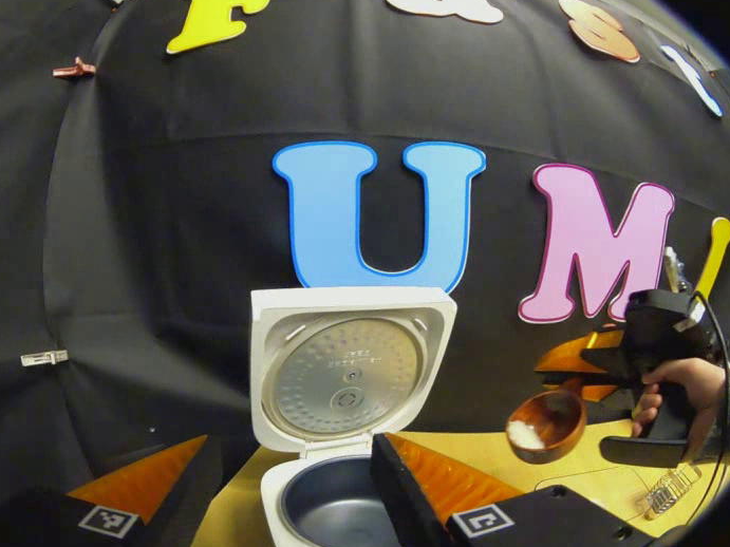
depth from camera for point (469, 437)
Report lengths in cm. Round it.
62 cm

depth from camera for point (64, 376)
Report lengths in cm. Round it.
44 cm

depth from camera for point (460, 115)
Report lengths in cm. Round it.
48 cm

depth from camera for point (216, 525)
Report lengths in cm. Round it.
34 cm

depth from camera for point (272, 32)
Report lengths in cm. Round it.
47 cm

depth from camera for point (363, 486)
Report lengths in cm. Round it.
41 cm

